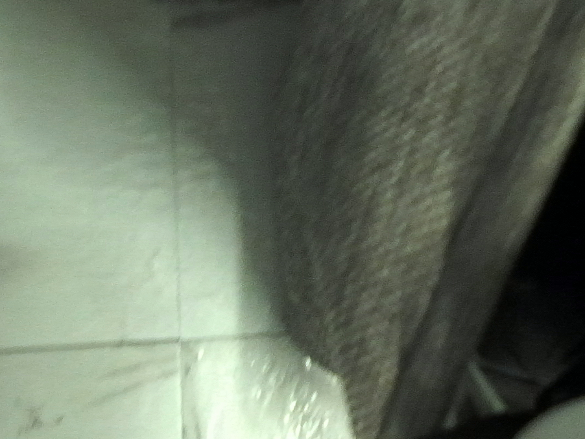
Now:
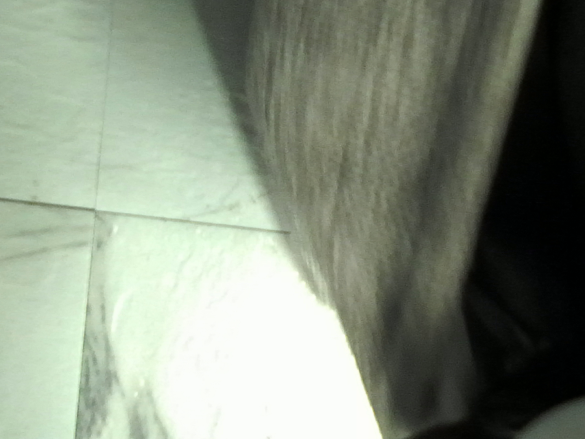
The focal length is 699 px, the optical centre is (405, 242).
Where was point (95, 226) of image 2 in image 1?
[181, 355]
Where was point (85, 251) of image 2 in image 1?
[175, 379]
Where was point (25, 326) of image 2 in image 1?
out of view
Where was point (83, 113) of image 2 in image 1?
[158, 254]
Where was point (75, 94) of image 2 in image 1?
[149, 237]
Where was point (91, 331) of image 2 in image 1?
out of view
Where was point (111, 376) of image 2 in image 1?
out of view
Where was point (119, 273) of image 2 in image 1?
[208, 394]
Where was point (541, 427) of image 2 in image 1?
on the gripper
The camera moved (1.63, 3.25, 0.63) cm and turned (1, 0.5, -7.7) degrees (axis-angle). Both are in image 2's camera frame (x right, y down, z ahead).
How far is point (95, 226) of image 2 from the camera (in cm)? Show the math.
Same point in image 1: (181, 355)
Lens distortion: small
Corrected for the turn = (181, 355) rotated by (-1, -0.5, 7.7) degrees = (160, 336)
Parallax in y = 336 − 226 = 110 px
Pixels from centre = 336 − 242 = 94 px
Depth = (focal length × move down − pixels from centre × move ahead) ÷ parallax = (699 × 3.25 − 94 × 0.63) ÷ 110 = (2271.75 − 59.22) ÷ 110 = 2212.53 ÷ 110 = 20.1 cm
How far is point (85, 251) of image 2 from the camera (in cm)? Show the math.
Same point in image 1: (175, 379)
Lens distortion: small
Corrected for the turn = (175, 379) rotated by (-1, -0.5, 7.7) degrees = (150, 359)
Parallax in y = 359 − 251 = 108 px
Pixels from centre = 359 − 242 = 117 px
Depth = (focal length × move down − pixels from centre × move ahead) ÷ parallax = (699 × 3.25 − 117 × 0.63) ÷ 108 = (2271.75 − 73.71) ÷ 108 = 2198.04 ÷ 108 = 20.4 cm
